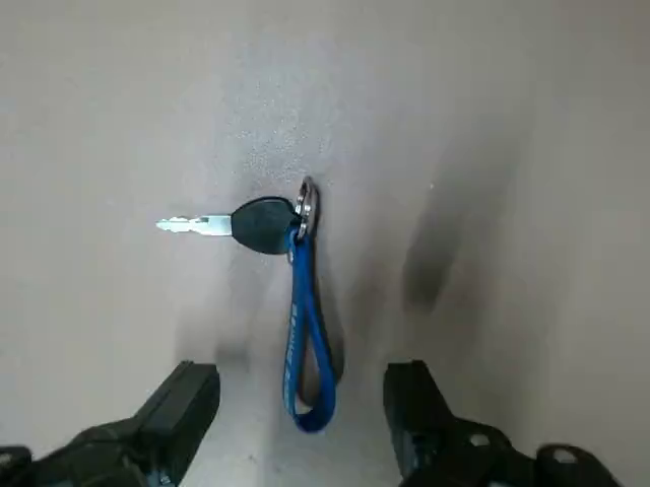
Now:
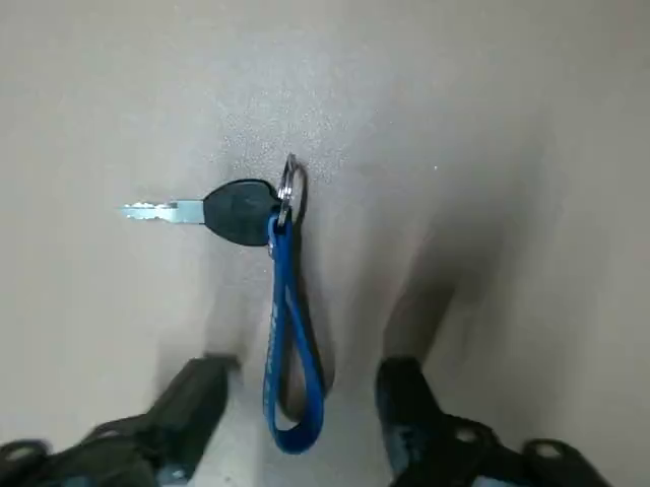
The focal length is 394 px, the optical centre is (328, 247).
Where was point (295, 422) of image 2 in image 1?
[309, 407]
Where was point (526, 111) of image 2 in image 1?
[509, 133]
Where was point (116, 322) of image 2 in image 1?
[150, 320]
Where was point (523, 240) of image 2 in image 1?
[507, 246]
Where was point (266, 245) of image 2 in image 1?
[286, 253]
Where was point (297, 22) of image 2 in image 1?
[308, 57]
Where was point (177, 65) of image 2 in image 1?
[203, 95]
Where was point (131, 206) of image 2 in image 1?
[168, 220]
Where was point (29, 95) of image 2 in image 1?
[74, 122]
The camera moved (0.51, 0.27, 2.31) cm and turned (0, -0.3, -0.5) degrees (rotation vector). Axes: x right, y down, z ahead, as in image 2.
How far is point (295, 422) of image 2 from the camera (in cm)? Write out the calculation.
Match in image 1: (309, 407)
Lens distortion: small
With the camera's turn undone = (309, 407) rotated by (0, 0.3, 0.5) degrees = (310, 407)
Parallax in x = 310 - 295 = 15 px
Pixels from centre = 310 - 328 = -18 px
Depth = (focal length * move right - pixels from centre * move ahead) / parallax = (394 * 0.51 - (-18) * 2.31) / 15 = (200.94 - (-41.58)) / 15 = 242.52 / 15 = 16.2 cm
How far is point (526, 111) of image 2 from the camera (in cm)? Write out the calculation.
Match in image 1: (509, 133)
Lens distortion: small
With the camera's turn undone = (509, 133) rotated by (0, 0.3, 0.5) degrees = (512, 134)
Parallax in y = 134 - 111 = 23 px
Pixels from centre = 134 - 247 = -113 px
Depth = (focal length * move down - pixels from centre * move ahead) / parallax = (394 * 0.27 - (-113) * 2.31) / 23 = (106.38 - (-261.03)) / 23 = 367.41 / 23 = 16.0 cm
